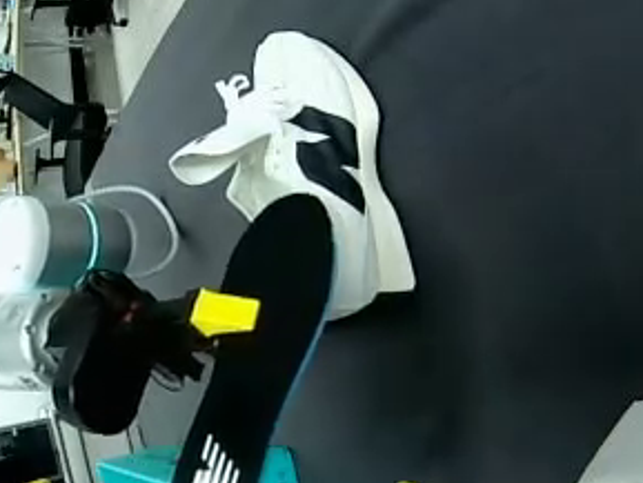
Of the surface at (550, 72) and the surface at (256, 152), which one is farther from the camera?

Of the two, the surface at (256, 152) and the surface at (550, 72), the farther is the surface at (256, 152).

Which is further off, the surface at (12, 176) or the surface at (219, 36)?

As for the surface at (12, 176) and the surface at (219, 36), the farther away is the surface at (12, 176).

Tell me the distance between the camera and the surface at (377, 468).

The surface at (377, 468) sits 42.5 cm from the camera.

